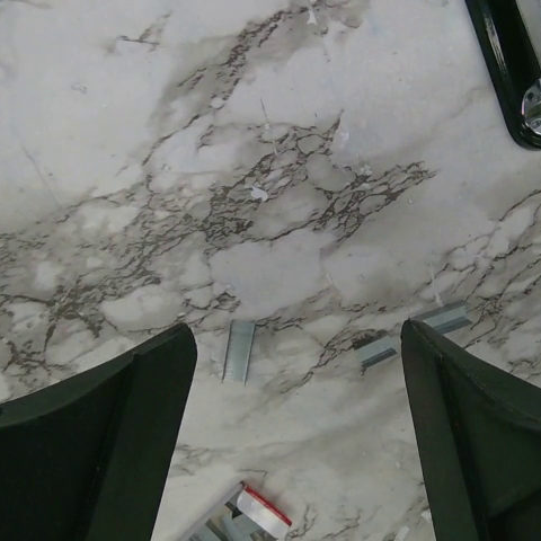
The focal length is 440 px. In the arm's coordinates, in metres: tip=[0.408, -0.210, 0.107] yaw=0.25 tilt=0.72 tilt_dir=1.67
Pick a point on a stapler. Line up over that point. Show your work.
Stapler: at (535, 45)
Where the gripper would land: (283, 285)
Gap right in the picture: about 0.117 m
Gap up in the picture: about 0.114 m
Picture right, in the arm's axes = (cos(yaw), sin(yaw)) = (cos(0.25), sin(0.25)) = (0.969, 0.247)
Picture up, in the arm's axes = (-sin(yaw), cos(yaw)) = (-0.247, 0.969)
Move = gap right * picture right + gap up * picture up = 0.117 * (0.969, 0.247) + 0.114 * (-0.247, 0.969) = (0.085, 0.139) m
New position = tip + move = (0.408, -0.210) + (0.085, 0.139) = (0.493, -0.071) m
Length of the move = sqrt(0.085^2 + 0.139^2) = 0.163 m
Lined up to begin with (within 0.02 m)? 0.163 >= 0.02, so no
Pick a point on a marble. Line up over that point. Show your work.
Marble: at (303, 168)
Where the gripper would land: (283, 285)
Gap right in the picture: about 0.011 m
Gap up in the picture: about 0.060 m
Picture right, in the arm's axes = (cos(yaw), sin(yaw)) = (cos(0.25), sin(0.25)) = (0.969, 0.247)
Picture up, in the arm's axes = (-sin(yaw), cos(yaw)) = (-0.247, 0.969)
Move = gap right * picture right + gap up * picture up = 0.011 * (0.969, 0.247) + 0.060 * (-0.247, 0.969) = (-0.004, 0.061) m
New position = tip + move = (0.408, -0.210) + (-0.004, 0.061) = (0.404, -0.149) m
Length of the move = sqrt((-0.004)^2 + 0.061^2) = 0.061 m
Lined up to begin with (within 0.02 m)? 0.061 >= 0.02, so no
